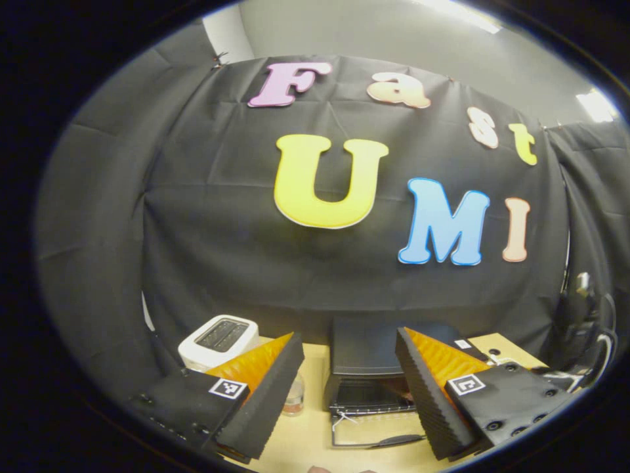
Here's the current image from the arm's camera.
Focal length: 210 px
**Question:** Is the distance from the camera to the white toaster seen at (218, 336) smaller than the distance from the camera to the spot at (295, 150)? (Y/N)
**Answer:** Y

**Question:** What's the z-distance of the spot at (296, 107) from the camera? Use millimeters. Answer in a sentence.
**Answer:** Relative to the camera, the spot at (296, 107) sits at a depth of 629 millimeters.

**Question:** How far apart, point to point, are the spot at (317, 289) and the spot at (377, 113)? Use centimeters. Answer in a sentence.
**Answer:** Measured in 3D, the distance from the spot at (317, 289) to the spot at (377, 113) is 72.6 centimeters.

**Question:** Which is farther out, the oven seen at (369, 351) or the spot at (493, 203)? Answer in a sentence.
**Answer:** Of the oven seen at (369, 351) and the spot at (493, 203), the one with the larger depth is the spot at (493, 203).

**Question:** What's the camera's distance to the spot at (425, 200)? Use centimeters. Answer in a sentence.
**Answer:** The spot at (425, 200) lies at roughly 61.2 centimeters from the camera.

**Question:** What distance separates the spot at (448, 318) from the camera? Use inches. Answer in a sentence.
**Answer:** Seen from the camera, the spot at (448, 318) lies at a depth of 24.4 inches.

